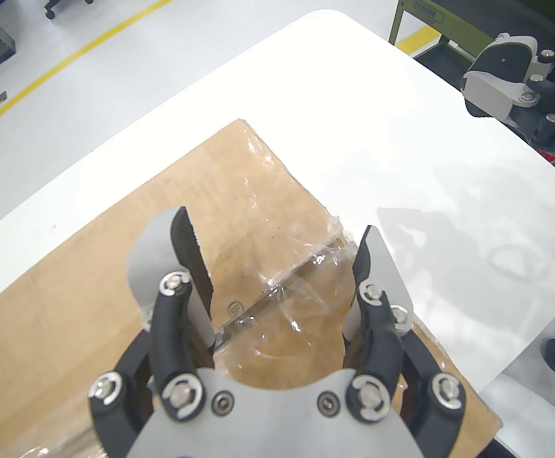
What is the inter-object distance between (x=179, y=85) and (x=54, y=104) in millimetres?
822

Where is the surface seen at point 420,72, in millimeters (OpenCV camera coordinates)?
(229, -251, 383)

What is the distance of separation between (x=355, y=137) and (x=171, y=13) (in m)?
1.94

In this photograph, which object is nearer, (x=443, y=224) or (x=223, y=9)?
(x=443, y=224)

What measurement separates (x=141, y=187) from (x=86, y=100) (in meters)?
1.72

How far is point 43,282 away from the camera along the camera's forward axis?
0.549 feet

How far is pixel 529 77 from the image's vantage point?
0.16 m

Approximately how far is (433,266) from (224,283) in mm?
261

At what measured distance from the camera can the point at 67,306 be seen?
0.16 meters

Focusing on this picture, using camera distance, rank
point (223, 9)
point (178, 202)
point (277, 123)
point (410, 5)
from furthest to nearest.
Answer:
point (223, 9) → point (410, 5) → point (277, 123) → point (178, 202)

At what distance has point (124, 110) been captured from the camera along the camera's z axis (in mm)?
1315

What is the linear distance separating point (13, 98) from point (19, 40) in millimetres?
767

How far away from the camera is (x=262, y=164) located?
0.17 meters

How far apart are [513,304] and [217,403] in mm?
350

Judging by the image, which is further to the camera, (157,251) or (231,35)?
(231,35)

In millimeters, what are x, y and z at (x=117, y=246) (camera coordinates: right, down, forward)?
(-111, 12, 168)

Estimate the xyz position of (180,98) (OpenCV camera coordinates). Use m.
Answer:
(-0.170, -0.230, 0.430)

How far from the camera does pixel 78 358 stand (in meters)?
0.15

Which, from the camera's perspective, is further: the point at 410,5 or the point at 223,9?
the point at 223,9

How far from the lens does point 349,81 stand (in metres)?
0.40

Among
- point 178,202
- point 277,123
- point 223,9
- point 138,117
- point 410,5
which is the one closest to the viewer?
point 178,202

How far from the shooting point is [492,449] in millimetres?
416

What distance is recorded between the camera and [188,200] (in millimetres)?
172
